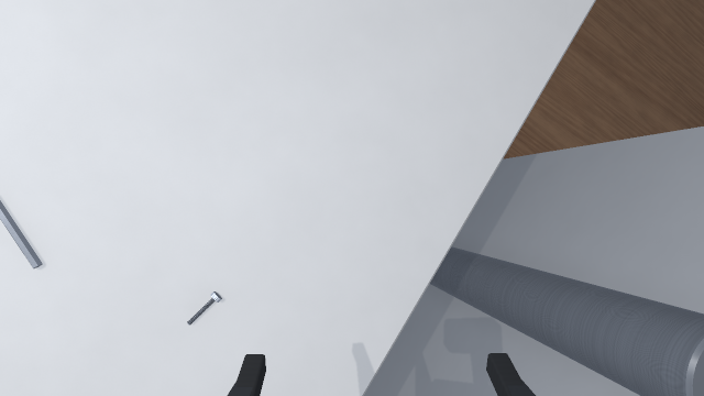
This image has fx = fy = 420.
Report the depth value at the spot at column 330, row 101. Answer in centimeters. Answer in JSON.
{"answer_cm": 29.0}
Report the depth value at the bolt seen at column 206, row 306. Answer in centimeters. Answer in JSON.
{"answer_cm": 27.0}
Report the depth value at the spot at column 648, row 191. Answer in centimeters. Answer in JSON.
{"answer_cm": 51.8}
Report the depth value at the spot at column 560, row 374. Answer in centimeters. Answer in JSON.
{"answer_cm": 47.9}
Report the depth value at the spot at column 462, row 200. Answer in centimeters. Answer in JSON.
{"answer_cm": 30.9}
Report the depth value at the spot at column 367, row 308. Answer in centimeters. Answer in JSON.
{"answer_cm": 29.5}
